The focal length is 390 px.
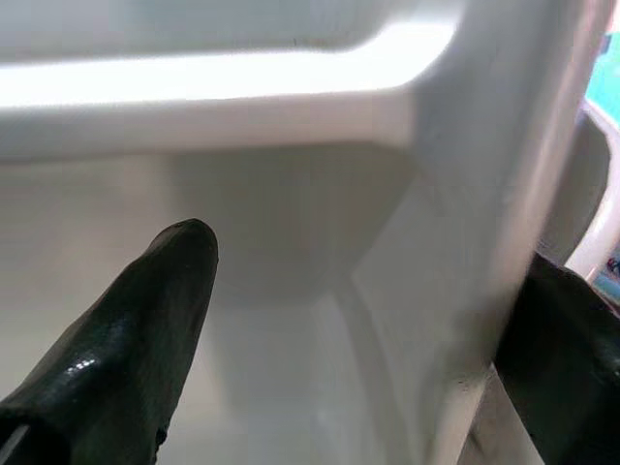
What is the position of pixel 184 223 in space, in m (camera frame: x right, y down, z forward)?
(-0.031, -0.001, 0.098)

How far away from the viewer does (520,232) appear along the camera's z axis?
0.073 m

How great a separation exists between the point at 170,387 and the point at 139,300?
1.7 cm

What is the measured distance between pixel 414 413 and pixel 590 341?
6.5cm

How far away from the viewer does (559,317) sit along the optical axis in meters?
0.068

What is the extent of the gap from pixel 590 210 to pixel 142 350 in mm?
272

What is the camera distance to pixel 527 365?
0.073m

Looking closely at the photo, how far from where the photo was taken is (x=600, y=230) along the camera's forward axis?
22.7 centimetres

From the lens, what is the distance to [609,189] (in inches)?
9.29

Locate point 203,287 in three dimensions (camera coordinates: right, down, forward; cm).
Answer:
(-2.3, 1.3, 8.5)

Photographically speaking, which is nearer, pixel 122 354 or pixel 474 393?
pixel 122 354

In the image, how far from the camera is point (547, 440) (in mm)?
71

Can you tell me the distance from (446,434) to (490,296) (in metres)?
0.042

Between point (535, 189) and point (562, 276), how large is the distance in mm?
17

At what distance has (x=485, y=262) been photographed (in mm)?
74

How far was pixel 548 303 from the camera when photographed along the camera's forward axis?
0.228ft

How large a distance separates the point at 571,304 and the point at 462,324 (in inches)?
0.75

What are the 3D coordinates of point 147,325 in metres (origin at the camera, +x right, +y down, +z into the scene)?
(-0.026, 0.015, 0.062)

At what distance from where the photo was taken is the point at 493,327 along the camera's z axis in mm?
76
